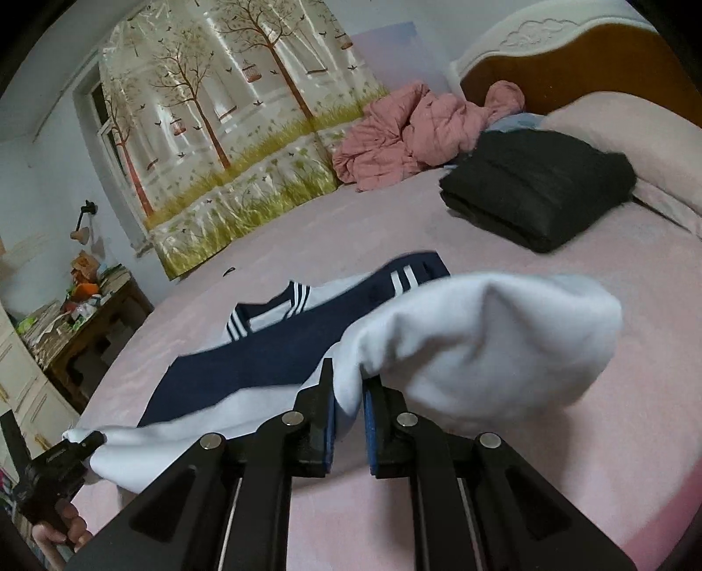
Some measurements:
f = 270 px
* **lens-to-folded black garment at (539, 193) distance:** 26.1 cm
* **depth diff point (569, 265) - point (327, 438):** 16.0 cm
* **the crumpled pink quilted jacket at (408, 135) z distance from camera:** 85.4 cm
* **point (299, 83) vs point (217, 212) nearer camera:** point (299, 83)
